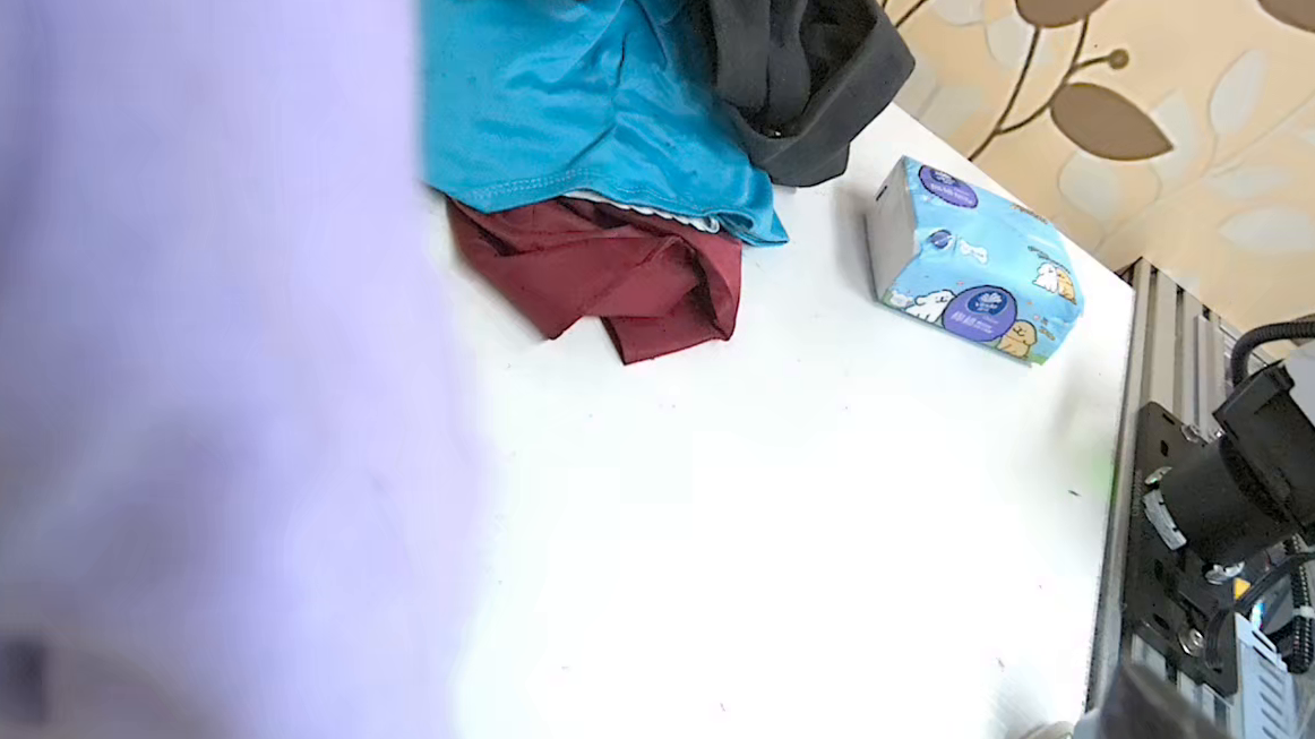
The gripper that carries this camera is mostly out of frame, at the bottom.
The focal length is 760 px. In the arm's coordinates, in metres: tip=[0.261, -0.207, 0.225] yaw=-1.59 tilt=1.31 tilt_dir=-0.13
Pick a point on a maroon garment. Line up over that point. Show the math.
Maroon garment: at (574, 256)
Going straight down, the gripper lands: below the image
Error right in the image ≈ -0.005 m
Error up in the image ≈ 0.273 m
Image right, in the arm's axes = (cos(yaw), sin(yaw)) = (cos(-1.59), sin(-1.59)) = (-0.019, -1.000)
Image up, in the arm's axes = (-sin(yaw), cos(yaw)) = (1.000, -0.019)
Move = error right * image right + error up * image up = -0.005 * (-0.019, -1.000) + 0.273 * (1.000, -0.019) = (0.273, 0.000) m
Goal = tip + move = (0.261, -0.207) + (0.273, 0.000) = (0.534, -0.207) m
Length of the move = sqrt(0.273^2 + 0.000^2) = 0.273 m
Lined up before moving (within 0.02 m)? 0.273 >= 0.02, so no
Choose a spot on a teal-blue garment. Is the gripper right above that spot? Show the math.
Teal-blue garment: at (566, 76)
Going straight down, the gripper lands: below the image
Error right in the image ≈ -0.033 m
Error up in the image ≈ 0.366 m
Image right, in the arm's axes = (cos(yaw), sin(yaw)) = (cos(-1.59), sin(-1.59)) = (-0.019, -1.000)
Image up, in the arm's axes = (-sin(yaw), cos(yaw)) = (1.000, -0.019)
Move = error right * image right + error up * image up = -0.033 * (-0.019, -1.000) + 0.366 * (1.000, -0.019) = (0.367, 0.026) m
Goal = tip + move = (0.261, -0.207) + (0.367, 0.026) = (0.628, -0.181) m
Length of the move = sqrt(0.367^2 + 0.026^2) = 0.368 m
Lined up (within 0.02 m)? 0.368 >= 0.02, so no
